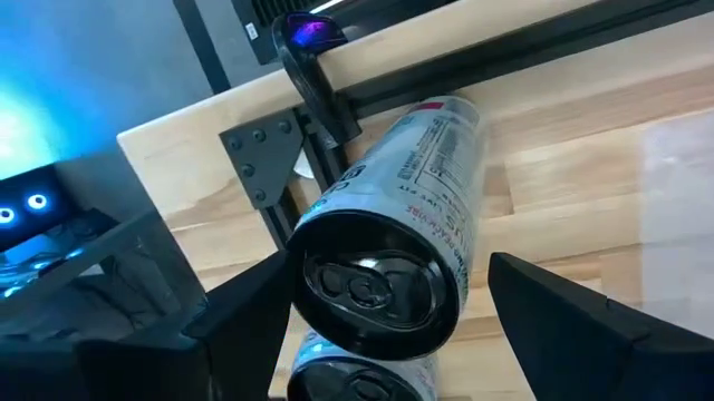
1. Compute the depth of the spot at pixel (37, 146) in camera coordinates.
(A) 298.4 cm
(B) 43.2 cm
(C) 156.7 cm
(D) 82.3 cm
C
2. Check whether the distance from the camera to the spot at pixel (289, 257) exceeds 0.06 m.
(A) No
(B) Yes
B
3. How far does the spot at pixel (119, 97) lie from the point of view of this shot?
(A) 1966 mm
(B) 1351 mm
B
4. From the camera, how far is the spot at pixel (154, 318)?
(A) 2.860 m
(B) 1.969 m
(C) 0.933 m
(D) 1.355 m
D
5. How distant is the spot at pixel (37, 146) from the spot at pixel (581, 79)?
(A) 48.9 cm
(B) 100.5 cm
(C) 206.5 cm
C
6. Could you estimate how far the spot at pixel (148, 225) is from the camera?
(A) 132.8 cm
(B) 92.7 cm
A
